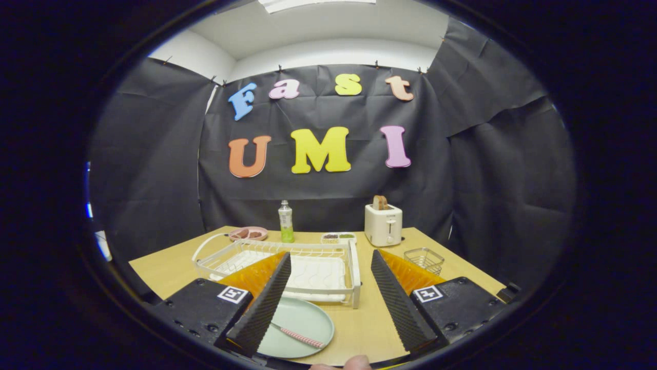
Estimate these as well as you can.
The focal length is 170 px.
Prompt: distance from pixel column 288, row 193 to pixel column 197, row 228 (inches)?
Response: approx. 30 inches

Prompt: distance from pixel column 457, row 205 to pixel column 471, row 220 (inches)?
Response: approx. 7 inches

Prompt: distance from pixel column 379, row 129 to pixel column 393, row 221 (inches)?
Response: approx. 26 inches

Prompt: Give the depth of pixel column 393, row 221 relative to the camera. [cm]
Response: approx. 60 centimetres

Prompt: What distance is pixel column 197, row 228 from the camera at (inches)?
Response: approx. 33 inches

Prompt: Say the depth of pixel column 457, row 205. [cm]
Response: approx. 82 centimetres

